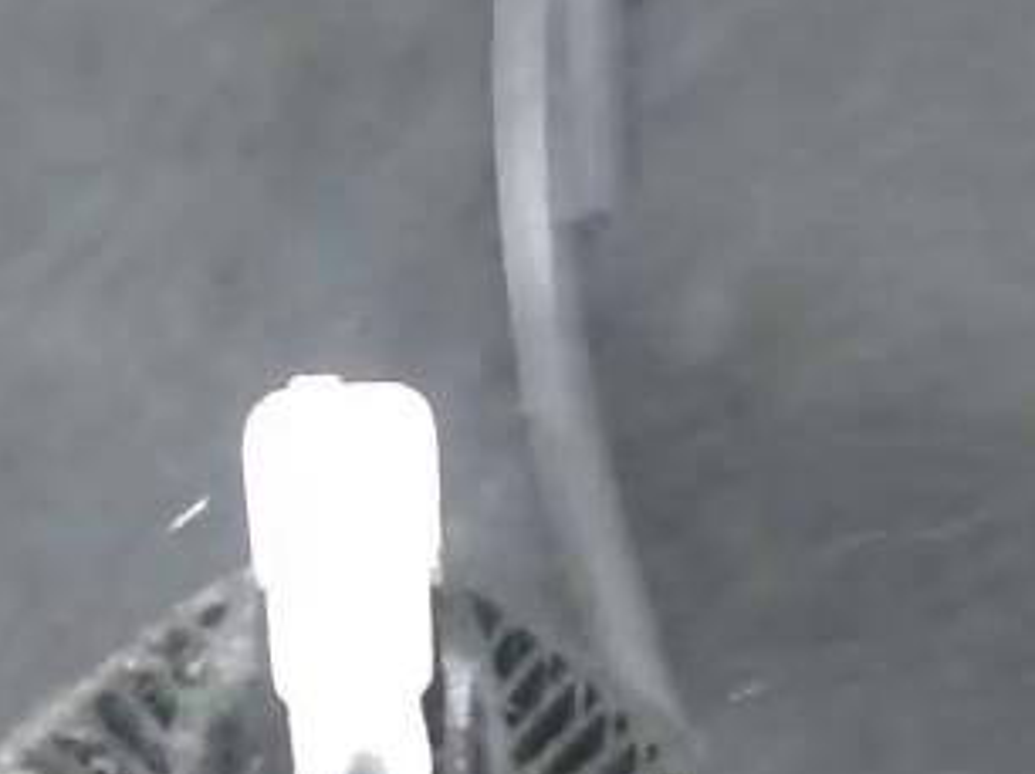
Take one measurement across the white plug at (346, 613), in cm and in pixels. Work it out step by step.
Actual span ≈ 1.3 cm
Opposite edges: (268, 617), (430, 610)
Apparent span = √((430 − 268)² + (617 − 610)²) = 162 px
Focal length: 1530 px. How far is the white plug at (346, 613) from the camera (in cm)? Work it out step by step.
Depth = focal length × actual span / apparent span = 1530 × 1.3 / 162 = 12.3 cm
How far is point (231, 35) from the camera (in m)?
0.154
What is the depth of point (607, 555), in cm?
16.3
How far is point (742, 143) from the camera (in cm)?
15.5
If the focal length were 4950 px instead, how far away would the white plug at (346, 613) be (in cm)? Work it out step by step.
Depth = focal length × actual span / apparent span = 4950 × 1.3 / 162 = 39.7 cm
